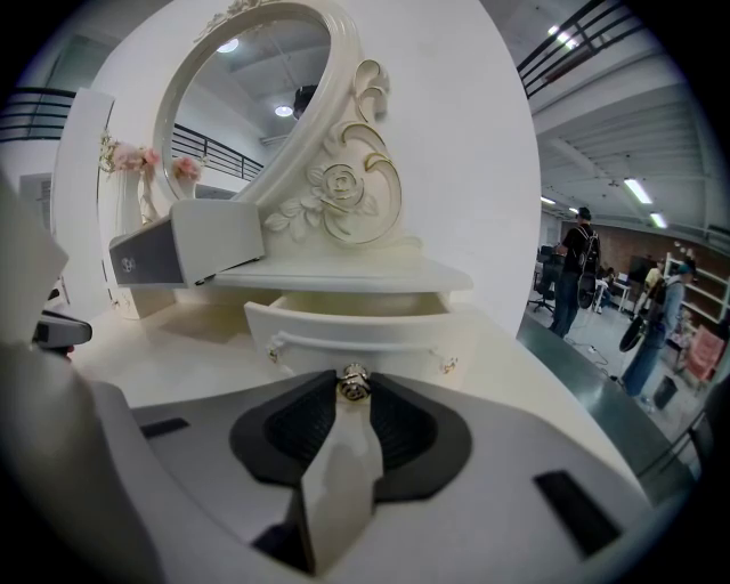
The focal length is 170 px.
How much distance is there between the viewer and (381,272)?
5.86 inches

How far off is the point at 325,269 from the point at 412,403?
5.04 inches

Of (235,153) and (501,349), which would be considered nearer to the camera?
(501,349)

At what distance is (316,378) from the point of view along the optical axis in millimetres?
94

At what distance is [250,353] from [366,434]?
0.154 metres

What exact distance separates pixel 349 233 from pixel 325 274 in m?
0.123

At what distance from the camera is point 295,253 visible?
0.859ft

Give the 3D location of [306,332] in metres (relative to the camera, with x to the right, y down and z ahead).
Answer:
(-0.035, 0.027, 0.109)

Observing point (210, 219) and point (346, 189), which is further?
point (346, 189)

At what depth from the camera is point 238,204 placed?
0.606 feet

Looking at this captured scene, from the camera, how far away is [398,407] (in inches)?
2.95

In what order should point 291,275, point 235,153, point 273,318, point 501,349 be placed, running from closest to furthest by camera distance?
1. point 273,318
2. point 291,275
3. point 501,349
4. point 235,153

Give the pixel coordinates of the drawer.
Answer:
[348, 326]

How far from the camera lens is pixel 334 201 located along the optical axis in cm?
21.3

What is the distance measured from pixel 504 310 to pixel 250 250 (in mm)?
468

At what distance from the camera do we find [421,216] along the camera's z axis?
0.236 m

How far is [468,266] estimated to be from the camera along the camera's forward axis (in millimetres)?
263

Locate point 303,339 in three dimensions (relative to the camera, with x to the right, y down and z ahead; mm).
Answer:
(-37, 32, 109)
